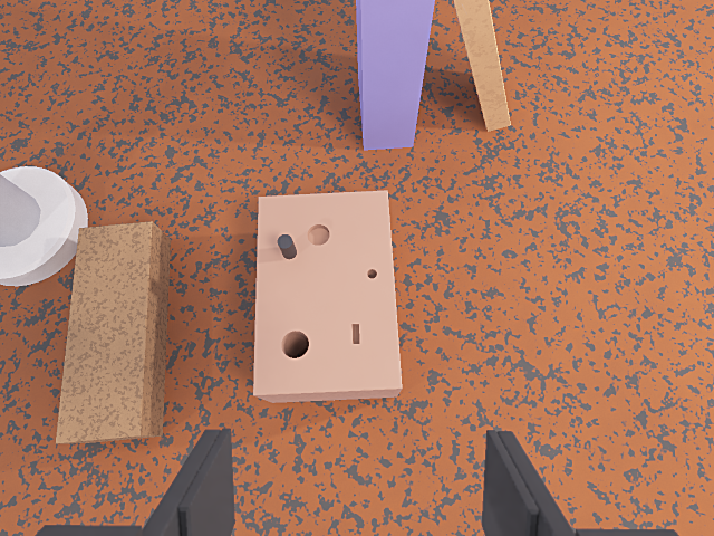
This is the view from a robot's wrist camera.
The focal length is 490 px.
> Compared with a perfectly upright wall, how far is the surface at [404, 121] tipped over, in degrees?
0 deg
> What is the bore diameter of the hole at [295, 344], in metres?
0.016 metres
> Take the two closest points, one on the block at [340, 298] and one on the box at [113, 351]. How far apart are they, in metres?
0.072 metres
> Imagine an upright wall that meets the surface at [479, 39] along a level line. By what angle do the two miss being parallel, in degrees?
0 deg
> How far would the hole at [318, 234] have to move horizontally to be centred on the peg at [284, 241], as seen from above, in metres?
0.021 metres
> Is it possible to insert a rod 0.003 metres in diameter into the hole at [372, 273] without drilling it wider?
yes
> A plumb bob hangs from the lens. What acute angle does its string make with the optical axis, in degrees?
19 deg
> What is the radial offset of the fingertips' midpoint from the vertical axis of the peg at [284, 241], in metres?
0.124 metres
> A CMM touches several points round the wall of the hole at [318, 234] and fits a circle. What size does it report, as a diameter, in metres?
0.014 metres
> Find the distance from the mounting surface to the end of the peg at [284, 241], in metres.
0.018 metres
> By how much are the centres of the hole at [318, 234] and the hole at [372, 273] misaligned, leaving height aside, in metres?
0.042 metres
